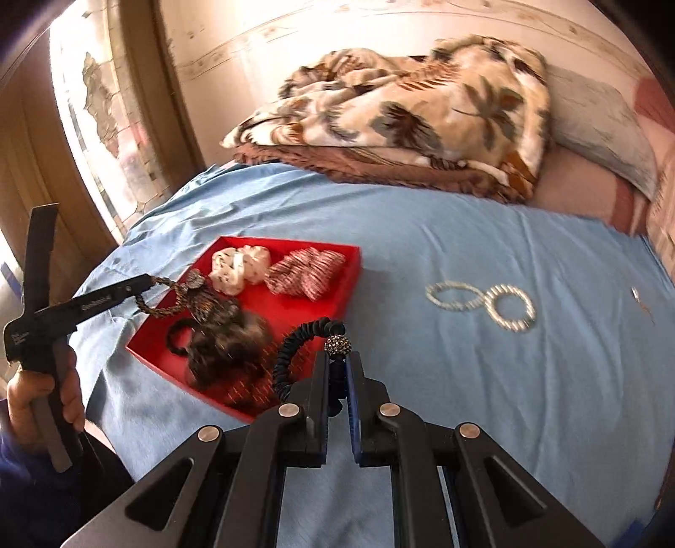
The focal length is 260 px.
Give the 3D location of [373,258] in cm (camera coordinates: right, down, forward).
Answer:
(5.6, -4.6, 35.7)

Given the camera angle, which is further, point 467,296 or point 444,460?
point 467,296

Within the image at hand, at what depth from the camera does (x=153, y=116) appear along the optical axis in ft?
2.443

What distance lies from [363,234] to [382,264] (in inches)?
3.04

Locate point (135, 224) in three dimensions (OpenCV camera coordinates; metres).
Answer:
(-0.625, -0.211, 0.622)

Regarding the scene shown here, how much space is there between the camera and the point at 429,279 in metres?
0.314

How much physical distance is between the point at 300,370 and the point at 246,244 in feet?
0.808

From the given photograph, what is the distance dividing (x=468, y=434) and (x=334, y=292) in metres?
0.252

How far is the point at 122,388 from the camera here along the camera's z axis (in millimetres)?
231

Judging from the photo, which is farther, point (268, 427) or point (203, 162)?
point (203, 162)

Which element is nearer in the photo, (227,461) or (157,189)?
(227,461)

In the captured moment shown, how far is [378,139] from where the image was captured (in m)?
0.456

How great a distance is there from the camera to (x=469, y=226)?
381 millimetres

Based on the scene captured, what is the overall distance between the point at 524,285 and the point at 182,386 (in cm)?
42.6

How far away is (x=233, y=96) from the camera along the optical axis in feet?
2.754

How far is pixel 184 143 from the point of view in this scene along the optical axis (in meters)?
0.950

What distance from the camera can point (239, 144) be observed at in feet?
2.491

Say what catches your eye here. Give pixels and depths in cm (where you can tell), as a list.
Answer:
- tray [349,274]: 29.3 cm
- folded leaf-print blanket [401,110]: 40.4 cm
- small pin [638,299]
- dark blue hair tie [295,342]
